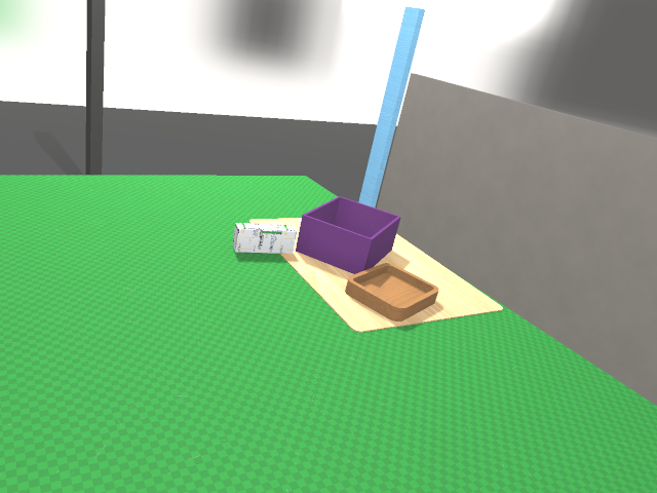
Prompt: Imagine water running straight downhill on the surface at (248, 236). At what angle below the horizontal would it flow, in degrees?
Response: about 90 degrees

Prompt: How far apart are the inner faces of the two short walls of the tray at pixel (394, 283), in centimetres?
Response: about 12.2 centimeters

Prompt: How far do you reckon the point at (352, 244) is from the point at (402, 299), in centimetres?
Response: about 14.0 centimeters

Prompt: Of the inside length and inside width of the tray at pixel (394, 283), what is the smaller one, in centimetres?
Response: about 10.2 centimeters

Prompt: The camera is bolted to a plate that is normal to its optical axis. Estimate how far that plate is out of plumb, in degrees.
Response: about 23 degrees

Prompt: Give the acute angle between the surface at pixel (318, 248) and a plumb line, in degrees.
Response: about 0 degrees

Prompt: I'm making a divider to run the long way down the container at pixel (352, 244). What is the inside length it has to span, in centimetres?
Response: about 16.7 centimeters

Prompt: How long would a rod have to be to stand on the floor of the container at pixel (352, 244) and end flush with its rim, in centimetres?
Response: about 7.4 centimeters

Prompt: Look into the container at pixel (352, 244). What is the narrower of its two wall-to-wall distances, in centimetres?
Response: about 13.6 centimeters

